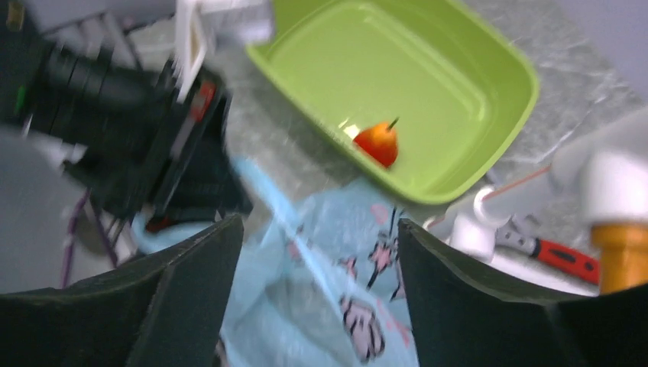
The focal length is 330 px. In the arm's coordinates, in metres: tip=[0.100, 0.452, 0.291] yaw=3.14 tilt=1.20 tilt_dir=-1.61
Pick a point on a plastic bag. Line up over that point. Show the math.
Plastic bag: at (315, 313)
Going straight down, the gripper lands at: (305, 269)
Gap right in the image ≈ 0.015 m
Gap up in the image ≈ -0.051 m
Image right, in the arm's axes = (cos(yaw), sin(yaw)) = (cos(3.14), sin(3.14)) = (-1.000, 0.002)
Image up, in the arm's axes = (-sin(yaw), cos(yaw)) = (-0.002, -1.000)
Move = gap right · image right + gap up · image up = 0.015 · (-1.000, 0.002) + (-0.051) · (-0.002, -1.000) = (-0.015, 0.051) m
Goal = tip + move = (0.100, 0.452) + (-0.015, 0.051) = (0.085, 0.503) m
Distance to move = √((-0.015)² + 0.051²) = 0.053 m
Lined up before the move (within 0.02 m)? 0.053 ≥ 0.02, so no
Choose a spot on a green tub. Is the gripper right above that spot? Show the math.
Green tub: at (372, 61)
Going straight down, the gripper lands at: (305, 269)
Gap right in the image ≈ 0.096 m
Gap up in the image ≈ 0.316 m
Image right, in the arm's axes = (cos(yaw), sin(yaw)) = (cos(3.14), sin(3.14)) = (-1.000, 0.002)
Image up, in the arm's axes = (-sin(yaw), cos(yaw)) = (-0.002, -1.000)
Move = gap right · image right + gap up · image up = 0.096 · (-1.000, 0.002) + 0.316 · (-0.002, -1.000) = (-0.097, -0.316) m
Goal = tip + move = (0.100, 0.452) + (-0.097, -0.316) = (0.003, 0.136) m
Distance to move = √((-0.097)² + (-0.316)²) = 0.331 m
Lined up (within 0.02 m)? 0.331 ≥ 0.02, so no
